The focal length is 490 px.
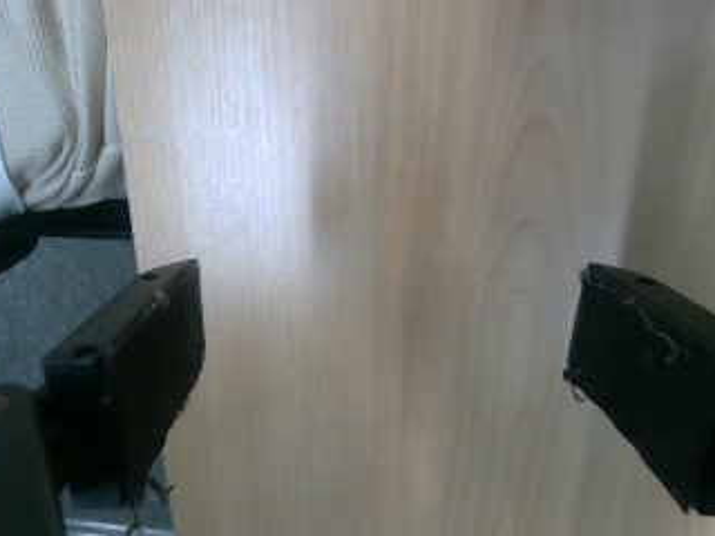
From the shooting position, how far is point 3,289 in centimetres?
84.9

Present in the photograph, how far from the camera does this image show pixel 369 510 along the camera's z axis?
187 mm

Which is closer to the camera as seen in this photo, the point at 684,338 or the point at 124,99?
the point at 684,338

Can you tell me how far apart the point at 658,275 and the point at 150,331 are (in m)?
0.148

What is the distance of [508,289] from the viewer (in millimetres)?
157

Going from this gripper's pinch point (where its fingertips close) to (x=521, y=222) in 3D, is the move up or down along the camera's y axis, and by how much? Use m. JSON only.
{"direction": "up", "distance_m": 0.020}

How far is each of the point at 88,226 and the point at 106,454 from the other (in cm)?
27.2

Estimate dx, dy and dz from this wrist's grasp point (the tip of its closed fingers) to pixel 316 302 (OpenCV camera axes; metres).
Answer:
(-0.018, 0.005, 0.050)

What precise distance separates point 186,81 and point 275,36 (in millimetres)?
30

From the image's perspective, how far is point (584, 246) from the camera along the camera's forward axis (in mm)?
152

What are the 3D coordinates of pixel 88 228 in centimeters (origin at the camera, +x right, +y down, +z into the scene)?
(-17.1, -2.5, 30.0)

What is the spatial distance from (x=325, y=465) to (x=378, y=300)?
70 mm

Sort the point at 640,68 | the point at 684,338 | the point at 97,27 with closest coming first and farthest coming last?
1. the point at 684,338
2. the point at 640,68
3. the point at 97,27

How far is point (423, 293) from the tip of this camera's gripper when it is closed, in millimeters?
50

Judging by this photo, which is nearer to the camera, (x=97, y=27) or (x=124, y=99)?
(x=124, y=99)

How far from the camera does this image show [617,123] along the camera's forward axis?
14.1 centimetres

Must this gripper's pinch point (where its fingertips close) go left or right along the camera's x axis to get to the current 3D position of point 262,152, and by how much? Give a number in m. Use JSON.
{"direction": "left", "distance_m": 0.034}

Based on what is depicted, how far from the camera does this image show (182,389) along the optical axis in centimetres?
8.7

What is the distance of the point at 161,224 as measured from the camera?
158 millimetres

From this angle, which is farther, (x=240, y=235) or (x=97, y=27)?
(x=97, y=27)

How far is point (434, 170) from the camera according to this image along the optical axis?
148 mm

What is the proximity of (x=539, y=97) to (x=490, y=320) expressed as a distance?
2.74 inches

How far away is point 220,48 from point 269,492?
159 millimetres

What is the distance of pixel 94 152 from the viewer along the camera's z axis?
20.4 cm

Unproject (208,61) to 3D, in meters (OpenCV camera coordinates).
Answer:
(-0.044, -0.062, 0.142)

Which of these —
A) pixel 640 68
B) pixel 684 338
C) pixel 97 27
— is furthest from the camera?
pixel 97 27

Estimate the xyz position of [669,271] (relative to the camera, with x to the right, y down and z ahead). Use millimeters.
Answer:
(96, 1, 153)
